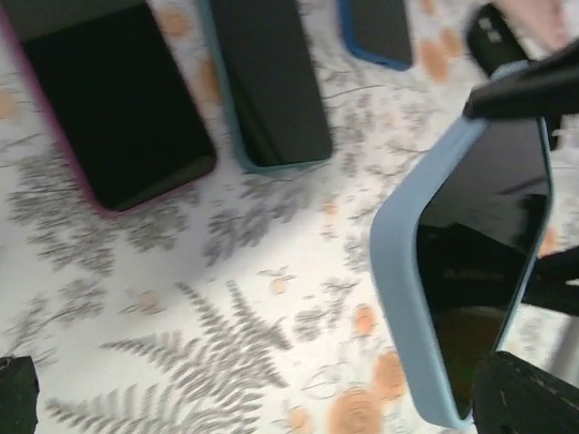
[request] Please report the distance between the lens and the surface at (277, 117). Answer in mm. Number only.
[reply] 263
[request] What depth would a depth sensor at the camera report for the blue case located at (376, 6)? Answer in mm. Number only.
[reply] 349
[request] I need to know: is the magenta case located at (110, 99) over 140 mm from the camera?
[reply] yes
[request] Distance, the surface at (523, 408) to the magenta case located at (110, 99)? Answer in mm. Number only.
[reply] 190
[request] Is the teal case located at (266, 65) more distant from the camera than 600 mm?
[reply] no
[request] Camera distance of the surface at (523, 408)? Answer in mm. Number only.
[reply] 82
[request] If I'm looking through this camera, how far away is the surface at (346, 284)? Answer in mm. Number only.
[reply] 280
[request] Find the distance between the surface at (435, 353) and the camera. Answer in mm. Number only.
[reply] 127
